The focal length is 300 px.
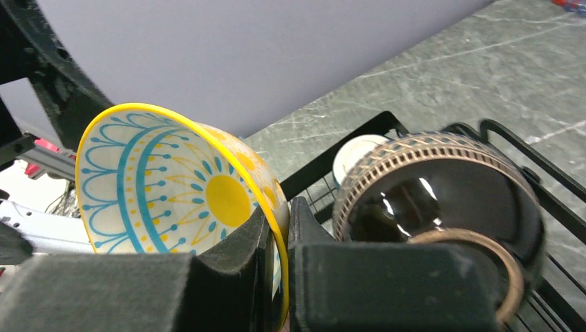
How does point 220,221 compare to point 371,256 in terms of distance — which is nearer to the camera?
point 371,256

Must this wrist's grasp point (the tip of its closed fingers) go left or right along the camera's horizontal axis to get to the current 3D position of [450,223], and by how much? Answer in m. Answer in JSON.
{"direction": "right", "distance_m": 0.070}

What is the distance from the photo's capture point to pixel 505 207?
135 mm

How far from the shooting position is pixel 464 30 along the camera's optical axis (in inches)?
21.16

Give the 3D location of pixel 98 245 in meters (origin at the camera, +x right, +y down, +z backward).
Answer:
(-0.107, 0.043, -0.159)

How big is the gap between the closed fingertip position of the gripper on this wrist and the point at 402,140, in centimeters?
7.2

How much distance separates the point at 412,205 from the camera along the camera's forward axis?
0.451ft

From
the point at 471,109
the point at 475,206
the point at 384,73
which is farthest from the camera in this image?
the point at 384,73

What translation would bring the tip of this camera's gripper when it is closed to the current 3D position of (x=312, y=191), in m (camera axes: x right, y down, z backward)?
(0.030, 0.027, -0.355)

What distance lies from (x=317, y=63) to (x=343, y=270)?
600 millimetres

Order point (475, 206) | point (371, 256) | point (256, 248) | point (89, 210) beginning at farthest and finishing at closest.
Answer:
point (89, 210), point (475, 206), point (256, 248), point (371, 256)

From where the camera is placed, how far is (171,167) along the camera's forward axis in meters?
0.166

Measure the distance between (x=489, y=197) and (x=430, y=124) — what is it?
0.380 m

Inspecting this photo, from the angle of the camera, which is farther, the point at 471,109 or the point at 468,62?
the point at 468,62

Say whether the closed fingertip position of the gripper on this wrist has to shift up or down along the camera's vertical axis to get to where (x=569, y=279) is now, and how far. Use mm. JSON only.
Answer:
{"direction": "down", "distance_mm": 104}

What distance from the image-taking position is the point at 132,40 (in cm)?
49.2

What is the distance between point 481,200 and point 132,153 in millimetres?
168

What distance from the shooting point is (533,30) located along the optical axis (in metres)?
0.474

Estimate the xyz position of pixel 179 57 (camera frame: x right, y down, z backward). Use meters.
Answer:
(-0.212, -0.191, -0.530)

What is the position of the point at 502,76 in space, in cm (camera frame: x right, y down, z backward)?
(31.7, -13.7, -46.1)

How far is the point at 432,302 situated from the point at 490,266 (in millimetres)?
117

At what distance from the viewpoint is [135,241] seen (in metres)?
0.168

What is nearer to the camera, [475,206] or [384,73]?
[475,206]

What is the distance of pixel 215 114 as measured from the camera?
643 mm

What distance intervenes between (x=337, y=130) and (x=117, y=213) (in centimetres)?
45.1

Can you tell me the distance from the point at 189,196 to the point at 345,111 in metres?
0.450

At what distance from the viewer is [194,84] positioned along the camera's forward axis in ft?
1.893
